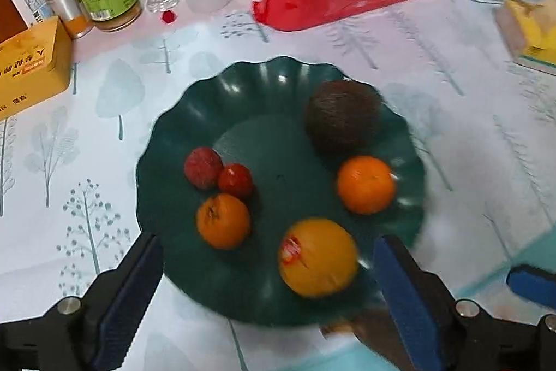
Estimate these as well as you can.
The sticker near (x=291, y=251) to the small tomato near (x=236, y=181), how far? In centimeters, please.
Best guess: 7.4 centimeters.
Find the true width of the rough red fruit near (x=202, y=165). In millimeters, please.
My estimate is 32 millimeters.
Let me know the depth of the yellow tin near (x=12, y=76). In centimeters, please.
Roughly 30.8 centimeters from the viewpoint.
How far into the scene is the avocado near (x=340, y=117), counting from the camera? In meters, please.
Close to 0.259 meters.
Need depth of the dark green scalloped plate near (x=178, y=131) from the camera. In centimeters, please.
Around 29.6 centimeters.
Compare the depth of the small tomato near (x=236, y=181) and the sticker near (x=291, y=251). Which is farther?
It's the small tomato.
